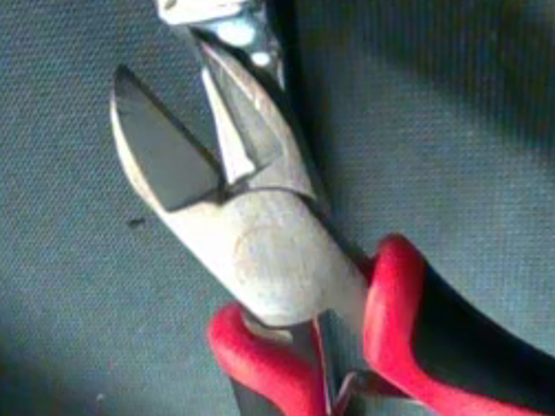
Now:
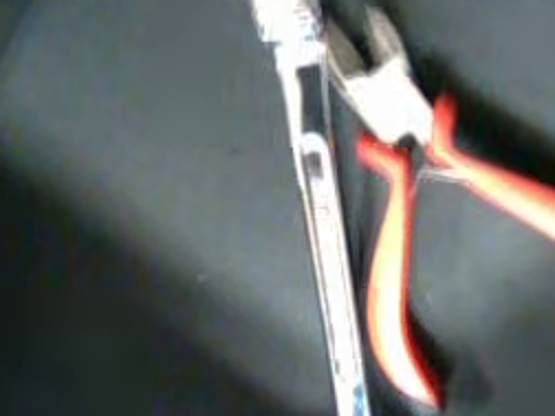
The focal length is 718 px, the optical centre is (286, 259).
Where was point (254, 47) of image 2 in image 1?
[160, 55]
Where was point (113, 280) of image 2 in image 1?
out of view
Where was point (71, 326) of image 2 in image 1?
out of view
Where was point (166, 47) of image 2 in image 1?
[17, 52]
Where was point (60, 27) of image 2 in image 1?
out of view
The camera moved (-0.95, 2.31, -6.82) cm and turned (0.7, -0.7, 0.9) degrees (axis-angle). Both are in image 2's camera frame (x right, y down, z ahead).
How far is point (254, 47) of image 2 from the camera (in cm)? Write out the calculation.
In image 1: (160, 55)
Lens distortion: small
Corrected for the turn = (160, 55) rotated by (-0.7, 0.7, -0.9) degrees = (166, 67)
Disparity in x = 166 − 254 = -88 px
Pixels from centre = 166 − 286 = -120 px
Depth = (focal length × move right − pixels from centre × move ahead) ÷ disparity = (718 × (-0.95) − (-120) × (-6.82)) ÷ (-88) = (-682.1 − 818.4) ÷ (-88) = -1500.5 ÷ (-88) = 17.1 cm
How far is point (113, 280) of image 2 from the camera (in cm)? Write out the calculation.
In image 1: out of view, so can't triangulate
Depth by eye ≈ 21.0 cm
